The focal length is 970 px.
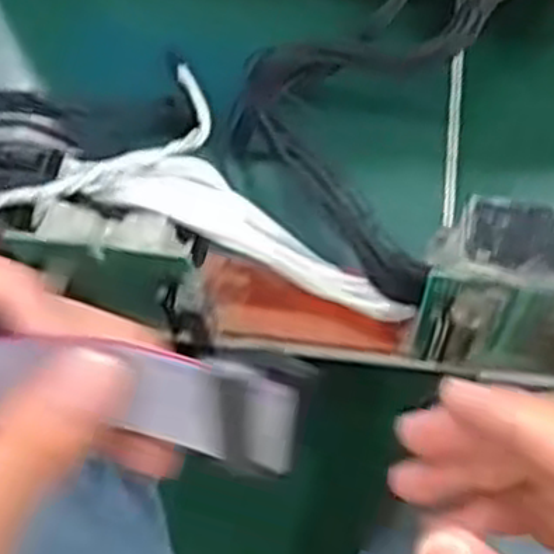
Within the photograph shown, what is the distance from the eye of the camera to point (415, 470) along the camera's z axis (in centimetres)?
31.3

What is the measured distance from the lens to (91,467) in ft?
1.47

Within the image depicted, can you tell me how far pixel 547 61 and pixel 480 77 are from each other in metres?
0.04

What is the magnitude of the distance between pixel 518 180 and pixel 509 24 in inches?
3.08

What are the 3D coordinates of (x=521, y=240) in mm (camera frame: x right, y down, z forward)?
(79, -12, 312)

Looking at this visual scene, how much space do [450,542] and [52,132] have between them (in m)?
0.24

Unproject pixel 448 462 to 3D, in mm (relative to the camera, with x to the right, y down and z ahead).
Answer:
(53, 57, 309)

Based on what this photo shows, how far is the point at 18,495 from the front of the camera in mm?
259

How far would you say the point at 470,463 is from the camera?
307 millimetres

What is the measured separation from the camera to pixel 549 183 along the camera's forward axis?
0.42 m

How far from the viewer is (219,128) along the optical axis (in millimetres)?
414

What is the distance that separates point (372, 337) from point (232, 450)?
0.13m

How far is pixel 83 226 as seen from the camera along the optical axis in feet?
1.08

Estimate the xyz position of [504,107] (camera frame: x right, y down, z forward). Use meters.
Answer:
(0.103, -0.077, 0.430)

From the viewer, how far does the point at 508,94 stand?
0.43m

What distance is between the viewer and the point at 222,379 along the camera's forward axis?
0.831 ft
